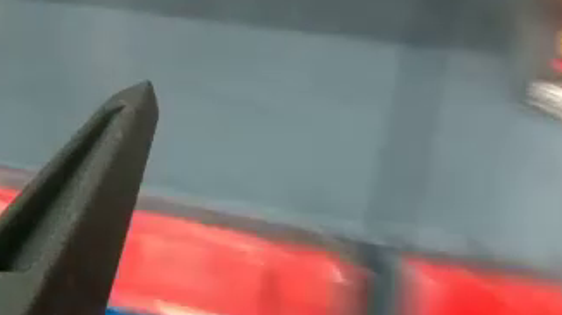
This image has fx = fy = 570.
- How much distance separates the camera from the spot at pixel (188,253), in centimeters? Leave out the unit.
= 23.3
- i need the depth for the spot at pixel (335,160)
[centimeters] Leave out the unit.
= 23.8
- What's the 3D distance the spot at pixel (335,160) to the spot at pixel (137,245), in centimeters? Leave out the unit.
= 8.9
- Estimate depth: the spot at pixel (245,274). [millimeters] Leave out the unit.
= 228
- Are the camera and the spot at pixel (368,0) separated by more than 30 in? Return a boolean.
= false
